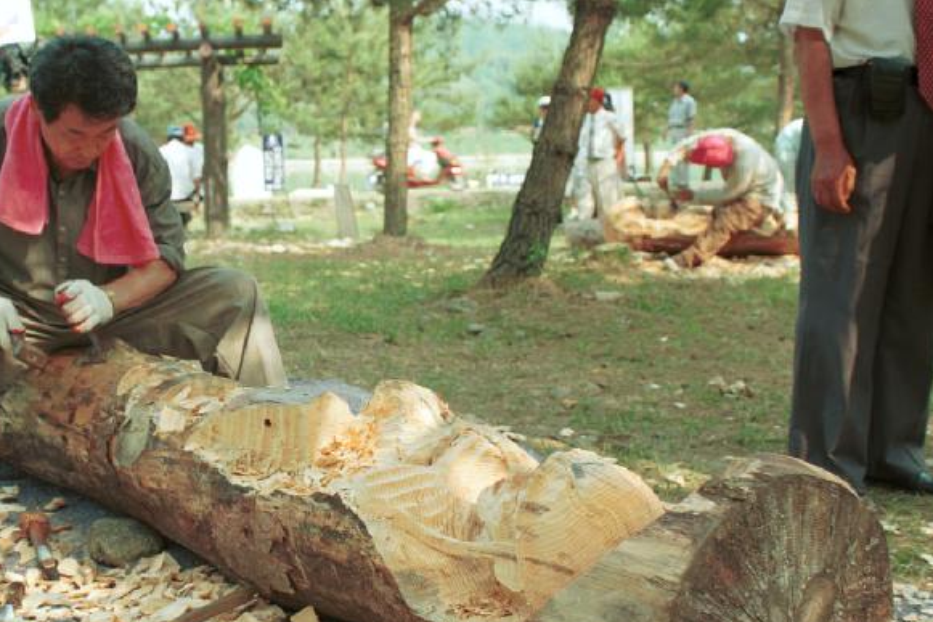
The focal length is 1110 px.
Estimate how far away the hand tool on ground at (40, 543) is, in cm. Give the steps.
Endpoints: (34, 511), (46, 579)
True size ~ 18.4 cm
Size in the image = sqrt((46 - 34)**2 + (579 - 511)**2) = 69 px
Distance from the camera = focal length * true size / size in the image = 1110 * 18.4 / 69 = 296.0 cm
